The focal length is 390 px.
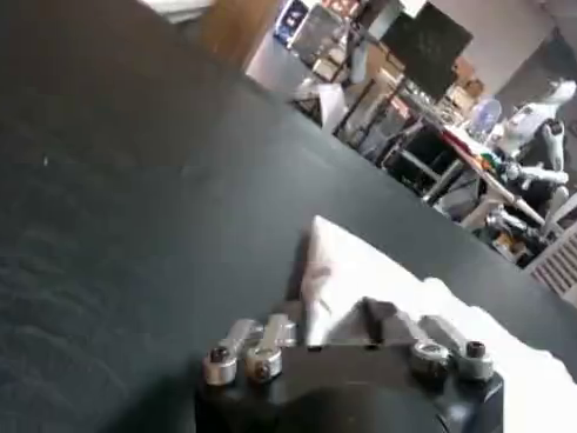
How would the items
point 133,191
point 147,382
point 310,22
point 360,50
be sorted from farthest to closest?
1. point 310,22
2. point 360,50
3. point 133,191
4. point 147,382

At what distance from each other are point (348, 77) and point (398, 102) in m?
1.738

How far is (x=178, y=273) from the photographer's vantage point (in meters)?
0.213

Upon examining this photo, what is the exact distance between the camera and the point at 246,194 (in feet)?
1.035

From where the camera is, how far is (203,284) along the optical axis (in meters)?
0.217

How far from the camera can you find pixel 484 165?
6.001 feet

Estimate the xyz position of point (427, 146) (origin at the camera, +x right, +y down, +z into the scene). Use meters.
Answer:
(1.559, -0.782, 4.240)

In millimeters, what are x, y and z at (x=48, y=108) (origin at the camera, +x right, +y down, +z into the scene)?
(-151, -68, 256)

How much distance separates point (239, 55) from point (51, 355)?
956 millimetres

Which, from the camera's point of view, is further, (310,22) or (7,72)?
(310,22)

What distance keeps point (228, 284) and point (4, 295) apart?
0.342 feet

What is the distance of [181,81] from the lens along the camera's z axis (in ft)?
1.341

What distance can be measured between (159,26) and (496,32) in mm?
7633

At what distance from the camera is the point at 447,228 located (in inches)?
22.78

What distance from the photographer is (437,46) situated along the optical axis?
7.162 ft

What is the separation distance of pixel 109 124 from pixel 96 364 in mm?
181

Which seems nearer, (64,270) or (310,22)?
(64,270)

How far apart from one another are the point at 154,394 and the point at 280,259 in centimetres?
13.2

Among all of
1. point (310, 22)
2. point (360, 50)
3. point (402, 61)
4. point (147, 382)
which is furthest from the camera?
point (310, 22)

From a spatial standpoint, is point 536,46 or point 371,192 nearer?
point 371,192

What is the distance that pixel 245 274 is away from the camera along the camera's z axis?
242 mm

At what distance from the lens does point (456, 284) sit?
16.84 inches

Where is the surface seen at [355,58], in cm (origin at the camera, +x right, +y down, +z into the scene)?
(69.0, -161.1, 391.0)
